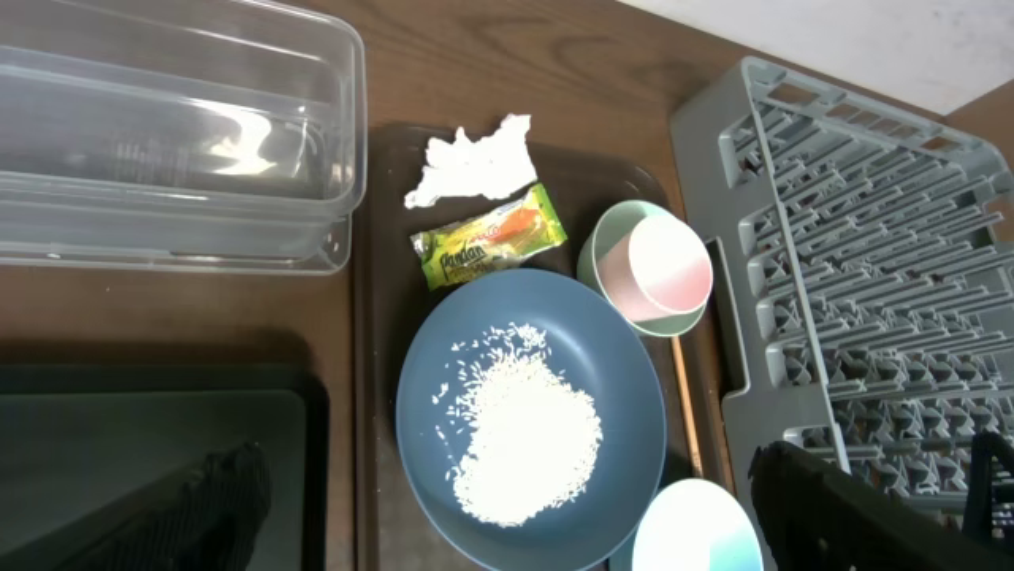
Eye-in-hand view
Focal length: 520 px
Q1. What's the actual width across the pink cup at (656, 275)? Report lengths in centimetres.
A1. About 8.4 cm.

